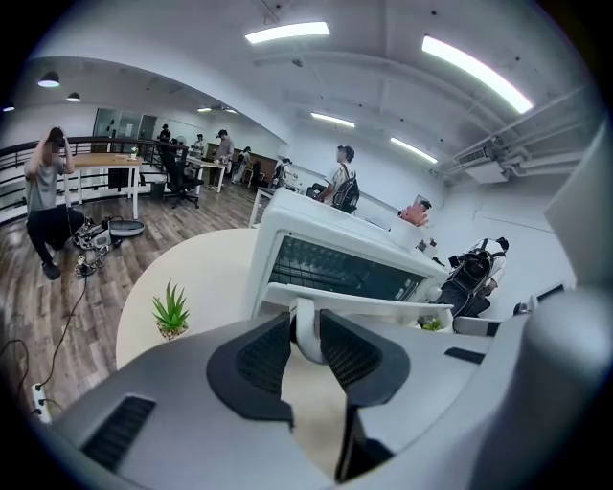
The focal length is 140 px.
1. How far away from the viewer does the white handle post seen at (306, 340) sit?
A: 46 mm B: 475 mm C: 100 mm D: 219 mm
C
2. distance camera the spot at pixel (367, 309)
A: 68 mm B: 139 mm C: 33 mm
B
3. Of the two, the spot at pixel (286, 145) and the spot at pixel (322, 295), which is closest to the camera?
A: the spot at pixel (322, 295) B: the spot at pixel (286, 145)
A
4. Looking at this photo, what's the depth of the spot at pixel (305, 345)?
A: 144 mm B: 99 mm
B
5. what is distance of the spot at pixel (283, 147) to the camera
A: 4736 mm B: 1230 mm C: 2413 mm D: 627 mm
A
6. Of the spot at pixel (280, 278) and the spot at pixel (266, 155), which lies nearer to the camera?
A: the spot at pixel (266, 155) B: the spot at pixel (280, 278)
B
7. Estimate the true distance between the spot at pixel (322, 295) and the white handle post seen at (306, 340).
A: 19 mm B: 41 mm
B
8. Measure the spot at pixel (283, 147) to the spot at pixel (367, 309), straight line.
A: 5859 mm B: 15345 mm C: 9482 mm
A
